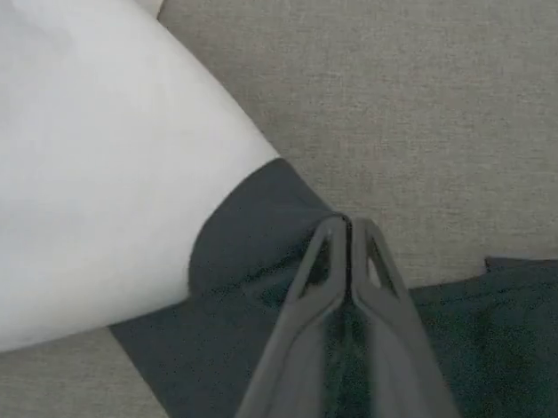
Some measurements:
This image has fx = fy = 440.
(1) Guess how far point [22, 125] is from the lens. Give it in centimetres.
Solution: 22.0 cm
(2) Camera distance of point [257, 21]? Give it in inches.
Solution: 10.2 in
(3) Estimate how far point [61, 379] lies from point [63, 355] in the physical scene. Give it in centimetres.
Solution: 1.0 cm
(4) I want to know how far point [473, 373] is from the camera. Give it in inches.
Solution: 7.0 in
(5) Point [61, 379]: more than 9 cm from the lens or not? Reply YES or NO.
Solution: YES
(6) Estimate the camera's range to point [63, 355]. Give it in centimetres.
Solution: 21.3 cm
